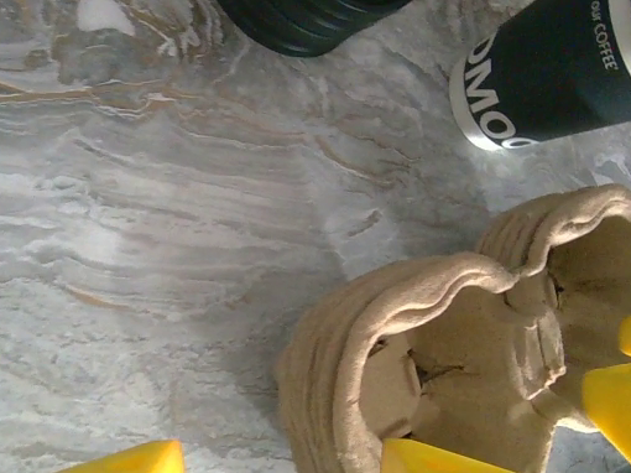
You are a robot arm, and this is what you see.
How should the gripper move laterally to line up with the dark paper cup at column 574, row 65: to the right or to the left?
1: left 2: right
Answer: 2: right
Would a person carrying the dark paper cup at column 574, row 65 over to the black lid at column 297, row 21 have to move it toward the right or the left side of the photo?
1: left 2: right
Answer: 1: left
